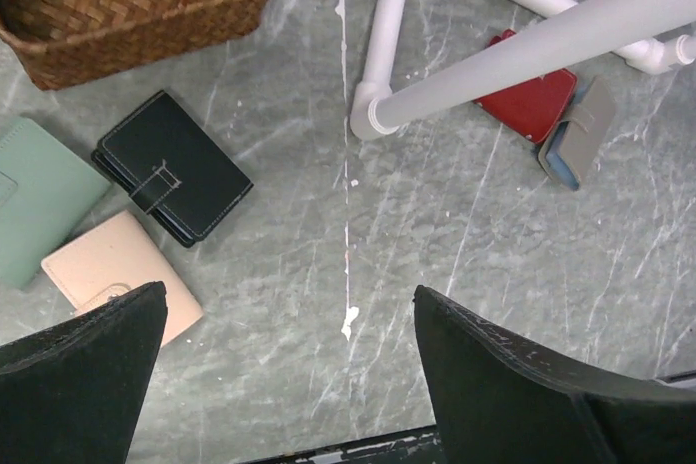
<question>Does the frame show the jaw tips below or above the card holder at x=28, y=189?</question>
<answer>The jaw tips appear below the card holder at x=28, y=189 in the frame.</answer>
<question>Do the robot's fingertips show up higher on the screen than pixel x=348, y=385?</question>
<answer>Yes.</answer>
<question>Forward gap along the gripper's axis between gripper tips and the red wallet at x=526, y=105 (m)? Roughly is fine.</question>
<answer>Estimated 0.31 m.</answer>
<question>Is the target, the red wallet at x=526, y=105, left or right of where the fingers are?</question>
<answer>For the red wallet at x=526, y=105, it's right.</answer>
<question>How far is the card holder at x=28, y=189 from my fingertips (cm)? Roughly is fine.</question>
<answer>roughly 25 cm</answer>
